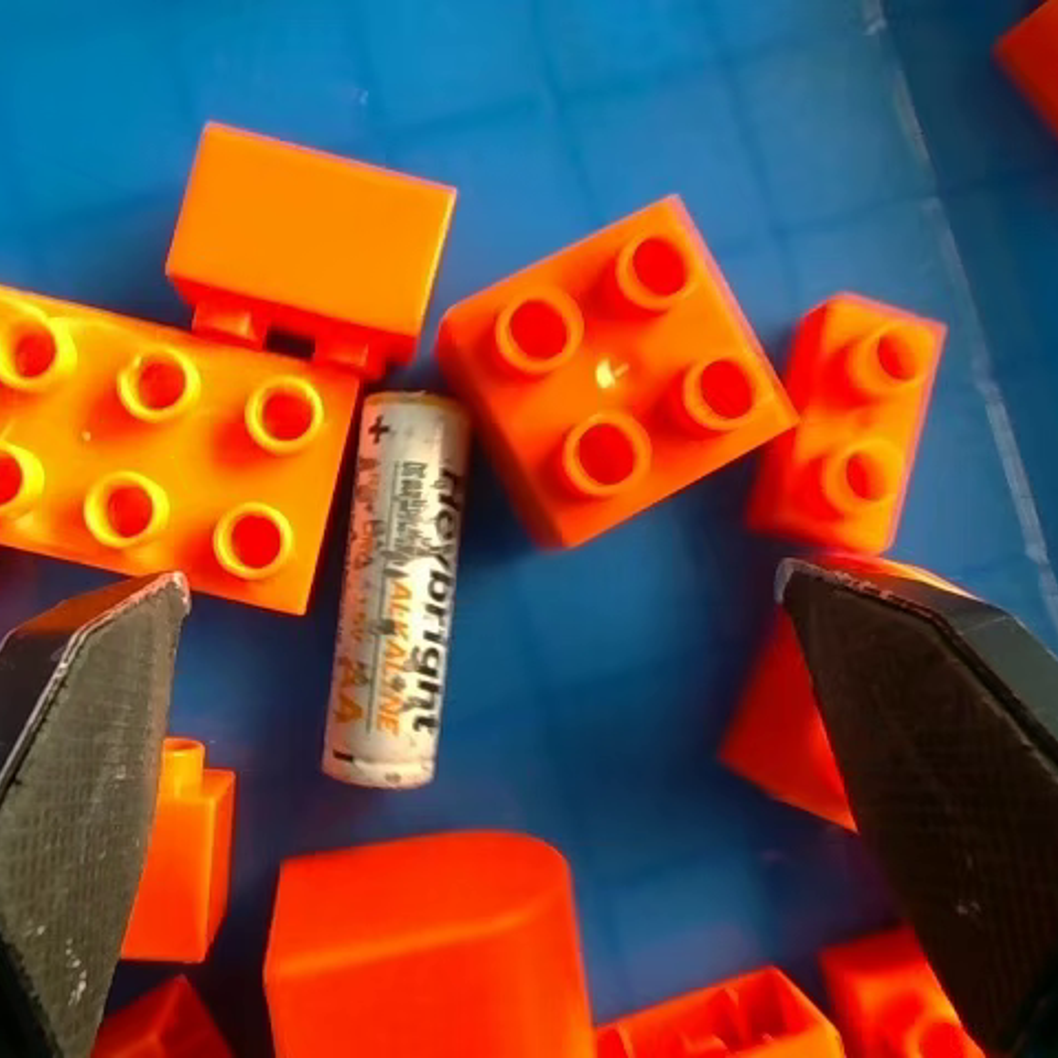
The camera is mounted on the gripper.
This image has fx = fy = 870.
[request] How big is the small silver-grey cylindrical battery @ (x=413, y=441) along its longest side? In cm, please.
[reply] 4.7 cm
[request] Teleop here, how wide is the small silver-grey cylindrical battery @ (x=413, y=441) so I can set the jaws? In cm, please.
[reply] 1.3 cm
